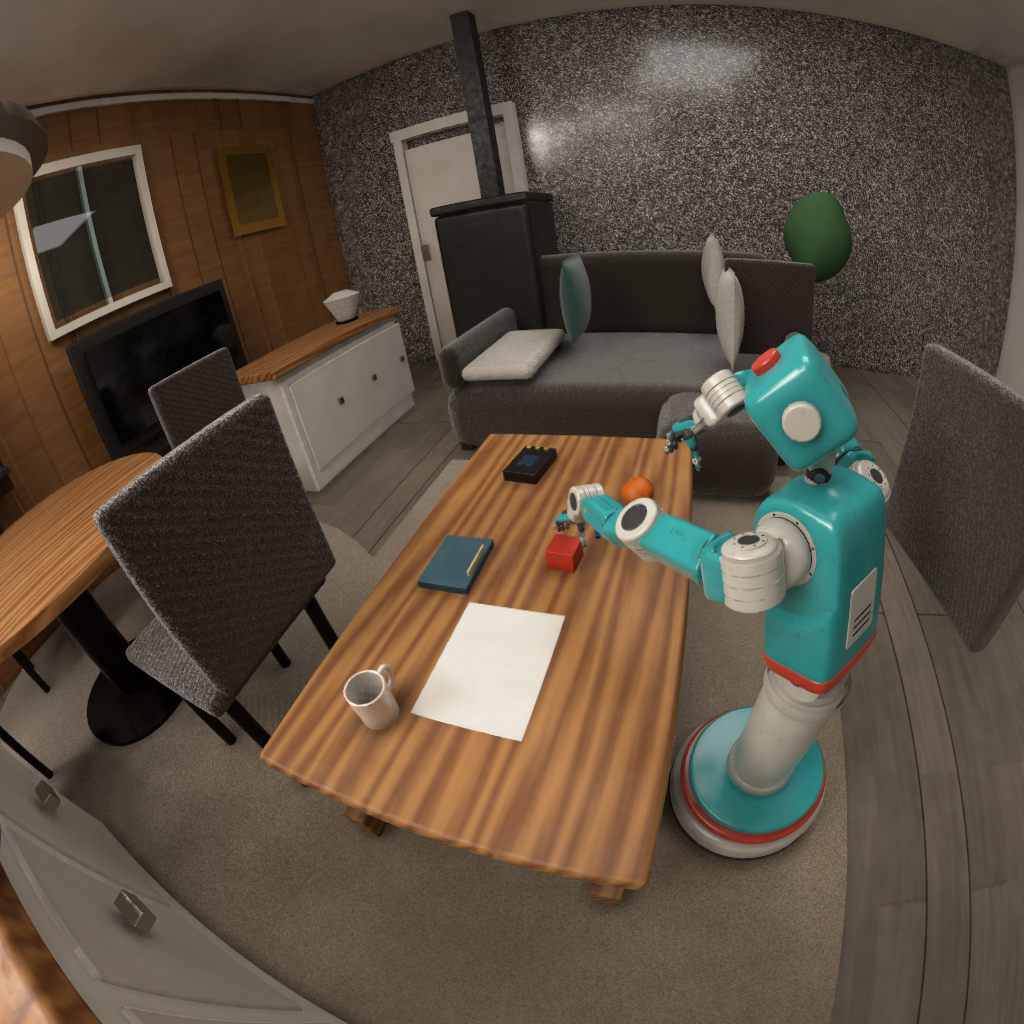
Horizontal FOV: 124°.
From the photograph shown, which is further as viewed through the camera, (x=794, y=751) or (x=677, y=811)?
(x=677, y=811)

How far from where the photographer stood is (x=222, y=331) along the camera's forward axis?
2.608m

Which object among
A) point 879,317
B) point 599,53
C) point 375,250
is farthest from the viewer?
point 375,250

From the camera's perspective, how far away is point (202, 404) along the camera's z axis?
5.906ft

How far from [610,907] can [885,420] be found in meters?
3.100

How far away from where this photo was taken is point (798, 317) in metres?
1.947

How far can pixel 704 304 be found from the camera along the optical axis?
2.725m

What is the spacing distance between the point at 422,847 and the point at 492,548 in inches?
31.55

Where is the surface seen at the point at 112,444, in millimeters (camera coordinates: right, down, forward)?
(-2253, -381, 1995)

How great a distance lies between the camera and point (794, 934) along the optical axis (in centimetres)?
61.9

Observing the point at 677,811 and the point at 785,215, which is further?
the point at 785,215

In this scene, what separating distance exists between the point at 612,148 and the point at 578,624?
140.74 inches

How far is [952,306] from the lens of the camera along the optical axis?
2439mm

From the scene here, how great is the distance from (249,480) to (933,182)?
4.644 m

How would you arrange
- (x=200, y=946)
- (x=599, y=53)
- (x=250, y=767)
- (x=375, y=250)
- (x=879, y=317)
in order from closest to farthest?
(x=200, y=946) < (x=250, y=767) < (x=599, y=53) < (x=879, y=317) < (x=375, y=250)

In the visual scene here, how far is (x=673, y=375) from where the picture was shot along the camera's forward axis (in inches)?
89.07

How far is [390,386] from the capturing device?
122.39 inches

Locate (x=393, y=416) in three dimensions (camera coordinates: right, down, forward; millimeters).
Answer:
(-829, -668, 3206)

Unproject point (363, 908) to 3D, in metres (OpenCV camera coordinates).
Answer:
(-0.362, 0.966, 0.833)

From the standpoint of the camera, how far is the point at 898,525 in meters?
0.914

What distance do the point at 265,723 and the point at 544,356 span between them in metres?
2.168

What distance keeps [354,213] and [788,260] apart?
12.505 feet

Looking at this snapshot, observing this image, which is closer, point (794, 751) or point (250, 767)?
point (794, 751)
